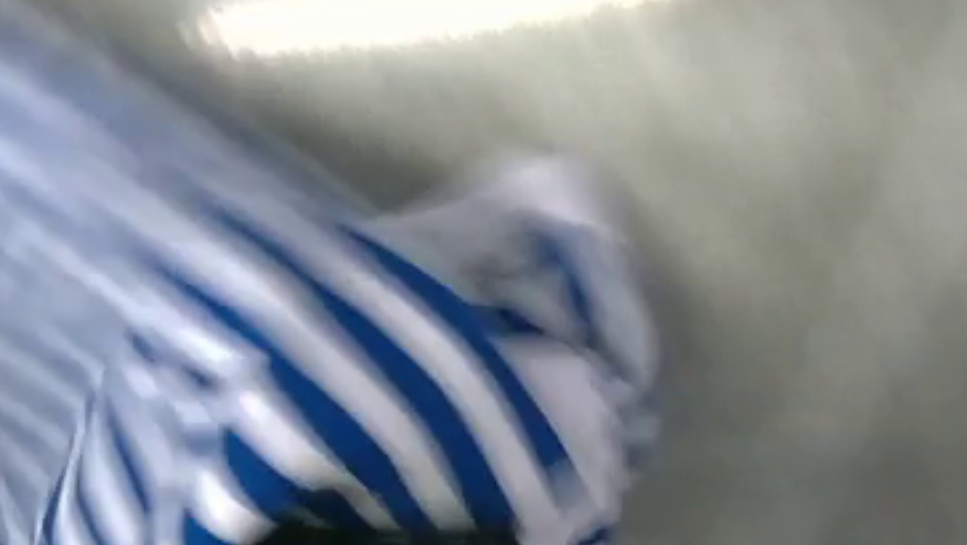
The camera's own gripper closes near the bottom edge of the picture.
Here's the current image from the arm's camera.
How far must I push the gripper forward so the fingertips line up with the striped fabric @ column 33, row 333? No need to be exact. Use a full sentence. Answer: The approach-axis offset between the TCP and the striped fabric is 4 cm.
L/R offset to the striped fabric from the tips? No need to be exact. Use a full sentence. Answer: The left/right displacement of the striped fabric relative to the tool tip is 6 cm to the left.
